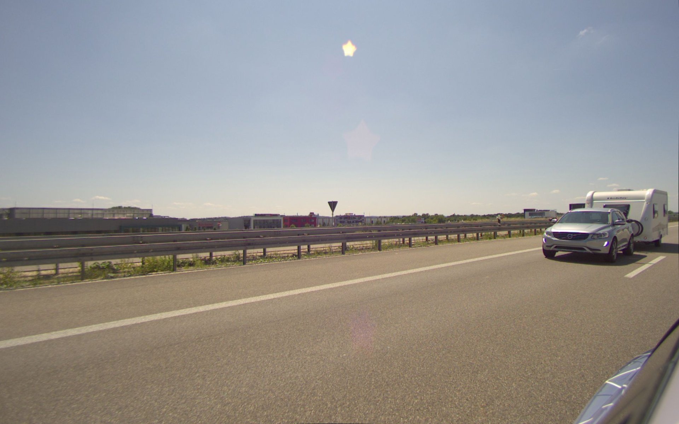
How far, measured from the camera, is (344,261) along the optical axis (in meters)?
10.4

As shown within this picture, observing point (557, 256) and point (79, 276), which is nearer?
point (79, 276)

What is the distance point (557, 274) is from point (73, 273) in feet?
38.9

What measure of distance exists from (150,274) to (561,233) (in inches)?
470

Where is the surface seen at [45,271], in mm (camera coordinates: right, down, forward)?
(-7678, 1623, 9322)

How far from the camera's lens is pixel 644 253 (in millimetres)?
12460

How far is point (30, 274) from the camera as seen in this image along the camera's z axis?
346 inches

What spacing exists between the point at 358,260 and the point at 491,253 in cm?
520

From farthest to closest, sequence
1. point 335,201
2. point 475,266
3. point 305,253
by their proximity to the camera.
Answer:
point 335,201, point 305,253, point 475,266

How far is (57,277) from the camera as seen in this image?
823 cm

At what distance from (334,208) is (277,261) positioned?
22.8m

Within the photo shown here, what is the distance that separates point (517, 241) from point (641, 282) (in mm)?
10240

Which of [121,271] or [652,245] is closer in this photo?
[121,271]

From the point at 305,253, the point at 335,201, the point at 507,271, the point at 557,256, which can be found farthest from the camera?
the point at 335,201

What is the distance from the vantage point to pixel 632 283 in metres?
7.21

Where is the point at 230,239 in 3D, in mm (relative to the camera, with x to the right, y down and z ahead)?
(-3694, 1056, 12394)

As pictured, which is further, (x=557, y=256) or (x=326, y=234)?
(x=326, y=234)

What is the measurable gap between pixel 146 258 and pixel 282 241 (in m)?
3.83

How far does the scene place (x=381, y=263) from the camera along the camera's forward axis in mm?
9994

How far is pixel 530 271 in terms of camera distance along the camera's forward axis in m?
8.64

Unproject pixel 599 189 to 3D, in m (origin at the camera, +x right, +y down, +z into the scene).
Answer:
(12.16, -0.83, 16.16)

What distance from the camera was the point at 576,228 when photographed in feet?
35.4

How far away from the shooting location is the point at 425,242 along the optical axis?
672 inches
